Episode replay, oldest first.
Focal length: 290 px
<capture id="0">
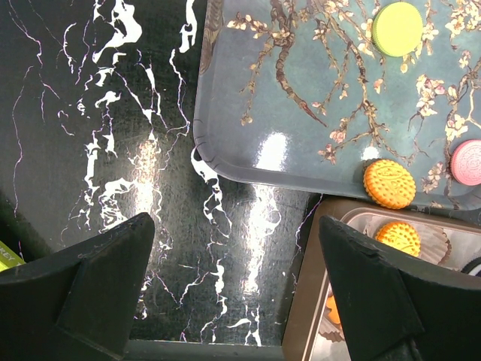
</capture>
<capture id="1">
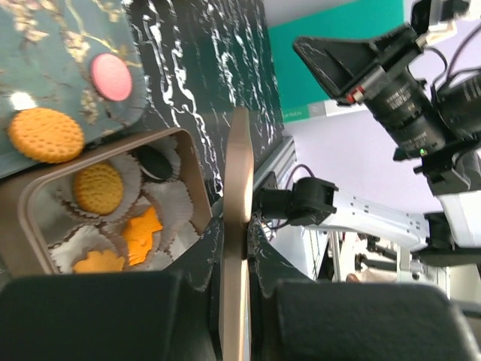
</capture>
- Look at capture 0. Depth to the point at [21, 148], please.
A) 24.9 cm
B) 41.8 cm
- A)
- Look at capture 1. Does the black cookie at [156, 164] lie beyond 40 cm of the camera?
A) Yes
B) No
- B)
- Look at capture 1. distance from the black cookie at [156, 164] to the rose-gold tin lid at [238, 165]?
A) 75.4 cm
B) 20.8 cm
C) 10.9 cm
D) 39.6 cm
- B)
